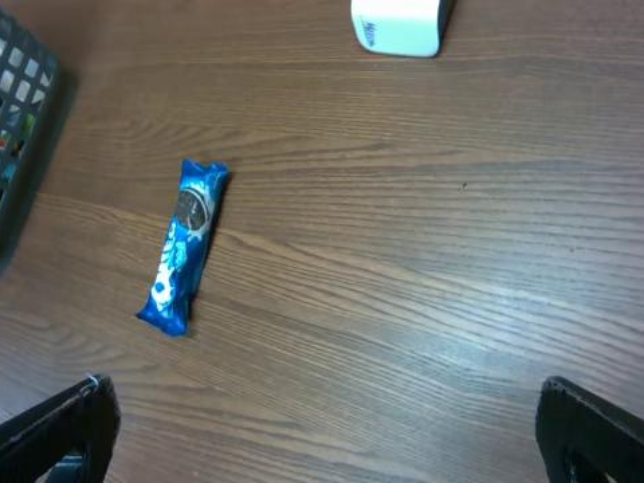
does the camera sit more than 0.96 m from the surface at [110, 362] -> No.
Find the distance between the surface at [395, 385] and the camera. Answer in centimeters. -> Somewhere near 38.1 cm.
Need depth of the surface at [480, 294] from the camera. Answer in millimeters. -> Maybe 373 mm.
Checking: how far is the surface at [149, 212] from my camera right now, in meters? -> Around 0.543 m.
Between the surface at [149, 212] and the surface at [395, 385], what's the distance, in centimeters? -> Approximately 36.1 cm.
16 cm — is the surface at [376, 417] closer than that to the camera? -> No.
